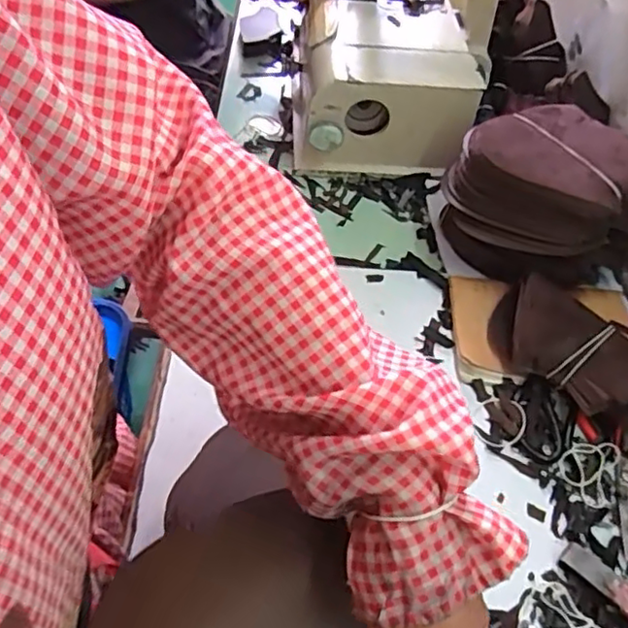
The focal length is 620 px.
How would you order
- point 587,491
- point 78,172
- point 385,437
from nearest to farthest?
point 78,172, point 385,437, point 587,491

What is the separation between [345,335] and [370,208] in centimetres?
53.1

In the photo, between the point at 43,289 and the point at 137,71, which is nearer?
the point at 43,289

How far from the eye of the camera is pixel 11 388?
0.241 m

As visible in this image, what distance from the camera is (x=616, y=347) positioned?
0.626m

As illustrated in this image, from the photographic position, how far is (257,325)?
32.7cm

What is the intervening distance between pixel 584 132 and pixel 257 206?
0.550 meters

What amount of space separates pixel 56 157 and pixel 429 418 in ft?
0.679

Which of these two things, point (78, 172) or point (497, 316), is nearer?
point (78, 172)

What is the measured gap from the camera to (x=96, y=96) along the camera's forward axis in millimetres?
277

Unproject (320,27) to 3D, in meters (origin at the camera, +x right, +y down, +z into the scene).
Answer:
(0.010, -0.410, 0.858)

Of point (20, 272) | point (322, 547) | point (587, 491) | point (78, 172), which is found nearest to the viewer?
point (20, 272)

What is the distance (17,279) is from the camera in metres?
0.238

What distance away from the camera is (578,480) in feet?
1.966

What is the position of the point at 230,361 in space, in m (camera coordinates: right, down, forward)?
(-0.047, 0.026, 0.353)

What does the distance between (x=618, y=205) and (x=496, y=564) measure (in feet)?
1.513

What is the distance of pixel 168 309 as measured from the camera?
34.1cm

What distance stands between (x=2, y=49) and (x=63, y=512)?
20.1 centimetres

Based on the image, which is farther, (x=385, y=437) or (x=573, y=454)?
(x=573, y=454)

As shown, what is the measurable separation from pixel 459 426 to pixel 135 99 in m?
0.219

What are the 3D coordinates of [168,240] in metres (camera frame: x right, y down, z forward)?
(-0.076, -0.039, 0.321)

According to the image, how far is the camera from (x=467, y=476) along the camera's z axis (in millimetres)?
309

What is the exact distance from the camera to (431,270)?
2.459 feet
